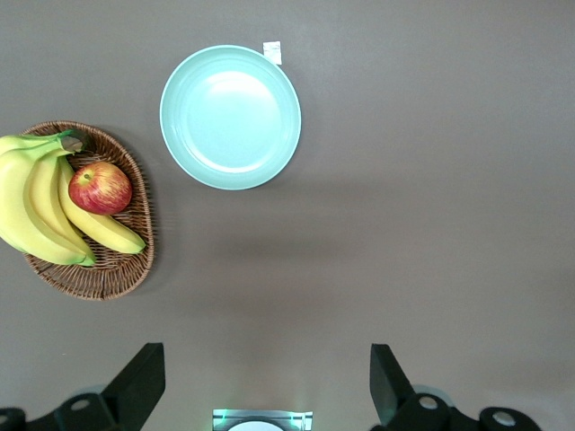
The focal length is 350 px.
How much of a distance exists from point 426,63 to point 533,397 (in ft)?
2.186

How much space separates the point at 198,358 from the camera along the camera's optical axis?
640mm

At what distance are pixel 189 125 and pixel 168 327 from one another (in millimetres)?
355

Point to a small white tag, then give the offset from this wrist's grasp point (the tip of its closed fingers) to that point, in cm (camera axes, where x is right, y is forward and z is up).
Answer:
(271,52), offset (-1.6, 32.2, 29.6)

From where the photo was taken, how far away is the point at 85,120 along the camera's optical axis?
510mm

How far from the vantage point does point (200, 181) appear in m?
0.540

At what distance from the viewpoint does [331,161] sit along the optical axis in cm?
53.3

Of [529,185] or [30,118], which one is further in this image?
[529,185]

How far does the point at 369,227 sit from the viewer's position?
56.6 cm

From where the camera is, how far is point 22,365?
63.9 cm

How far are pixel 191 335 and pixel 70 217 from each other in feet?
0.926

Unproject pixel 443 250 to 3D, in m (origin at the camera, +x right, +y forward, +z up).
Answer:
(0.256, 0.581, -0.051)

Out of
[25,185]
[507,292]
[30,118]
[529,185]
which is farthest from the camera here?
[507,292]

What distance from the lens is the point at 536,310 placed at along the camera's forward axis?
2.033ft

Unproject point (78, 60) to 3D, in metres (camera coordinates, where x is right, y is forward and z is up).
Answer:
(-0.298, 0.486, 0.224)

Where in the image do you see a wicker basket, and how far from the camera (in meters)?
(108,273), 0.570 meters

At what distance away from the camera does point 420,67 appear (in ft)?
1.622

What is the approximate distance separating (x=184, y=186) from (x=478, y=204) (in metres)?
0.469

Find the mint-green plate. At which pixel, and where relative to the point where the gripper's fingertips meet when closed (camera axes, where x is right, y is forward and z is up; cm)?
(231, 117), offset (-7.6, 34.3, 21.1)

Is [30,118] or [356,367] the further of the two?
[356,367]
